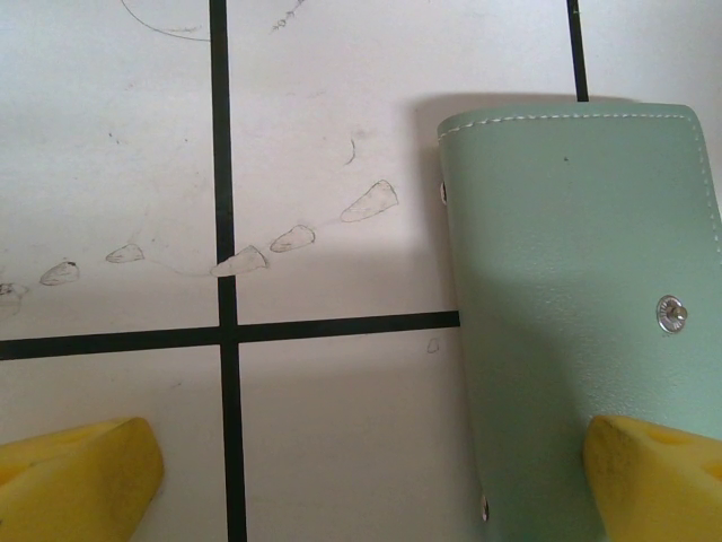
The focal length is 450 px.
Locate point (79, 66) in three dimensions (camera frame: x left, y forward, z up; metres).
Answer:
(0.061, 0.096, 0.045)

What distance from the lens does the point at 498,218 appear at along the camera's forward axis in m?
0.097

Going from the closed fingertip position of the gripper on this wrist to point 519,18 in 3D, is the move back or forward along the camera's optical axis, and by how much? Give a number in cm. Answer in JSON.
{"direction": "forward", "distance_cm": 3.1}

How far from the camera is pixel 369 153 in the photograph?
110 millimetres

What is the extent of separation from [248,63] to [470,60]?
0.058m

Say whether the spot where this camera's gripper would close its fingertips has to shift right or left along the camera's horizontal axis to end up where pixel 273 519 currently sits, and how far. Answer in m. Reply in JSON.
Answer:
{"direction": "left", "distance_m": 0.020}

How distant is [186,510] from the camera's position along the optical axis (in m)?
0.093

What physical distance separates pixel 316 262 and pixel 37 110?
67 millimetres

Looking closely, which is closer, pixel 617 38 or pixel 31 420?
pixel 31 420

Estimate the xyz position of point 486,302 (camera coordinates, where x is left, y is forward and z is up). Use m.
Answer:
(-0.028, 0.097, -0.006)

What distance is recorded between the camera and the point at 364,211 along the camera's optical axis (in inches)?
4.26

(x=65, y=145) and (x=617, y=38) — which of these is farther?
(x=617, y=38)

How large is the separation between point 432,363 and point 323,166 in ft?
0.178

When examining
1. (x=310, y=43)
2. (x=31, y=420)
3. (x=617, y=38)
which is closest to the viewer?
(x=31, y=420)

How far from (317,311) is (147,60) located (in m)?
0.068

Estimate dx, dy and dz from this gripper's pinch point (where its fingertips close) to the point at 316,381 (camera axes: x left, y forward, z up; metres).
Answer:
(0.011, 0.008, 0.010)

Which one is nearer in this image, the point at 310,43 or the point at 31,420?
the point at 31,420

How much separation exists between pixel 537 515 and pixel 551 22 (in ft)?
0.422

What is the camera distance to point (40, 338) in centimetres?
9.0

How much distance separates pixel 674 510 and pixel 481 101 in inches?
3.87

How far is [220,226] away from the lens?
0.100 m

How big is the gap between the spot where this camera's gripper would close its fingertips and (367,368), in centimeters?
1.6

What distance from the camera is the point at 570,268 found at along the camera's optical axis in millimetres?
97

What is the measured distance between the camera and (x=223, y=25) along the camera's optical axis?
0.105 meters

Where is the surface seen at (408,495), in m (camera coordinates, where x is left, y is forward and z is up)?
(-0.012, 0.104, -0.052)

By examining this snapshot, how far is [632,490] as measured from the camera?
0.261 feet

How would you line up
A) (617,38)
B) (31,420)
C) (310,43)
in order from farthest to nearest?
(617,38)
(310,43)
(31,420)
